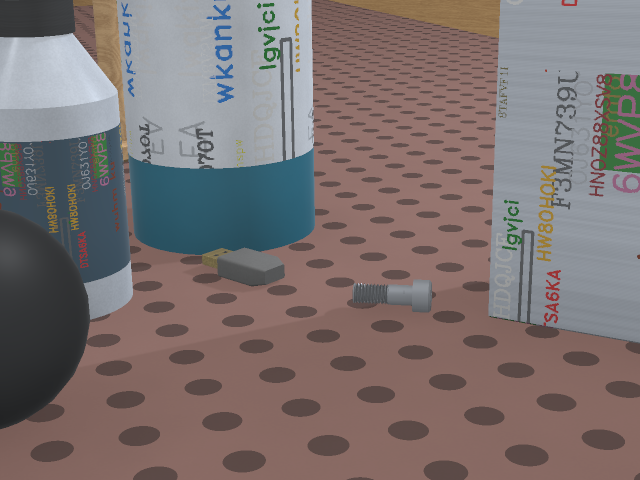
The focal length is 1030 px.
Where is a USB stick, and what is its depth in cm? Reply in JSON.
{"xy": [245, 266], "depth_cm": 42.0}
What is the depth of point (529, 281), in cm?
37.3
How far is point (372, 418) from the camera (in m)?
0.31
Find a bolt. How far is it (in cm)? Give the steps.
Location: (396, 294)
Opposite edges: (353, 291), (431, 296)
Span in pixels = √((431 - 353)² + (296 - 291)²) = 78 px
Physical span ≈ 3.0 cm
Depth = focal length × physical span / span in pixels = 1030 × 3.0 / 78 = 39.6 cm
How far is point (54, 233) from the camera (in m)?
0.37
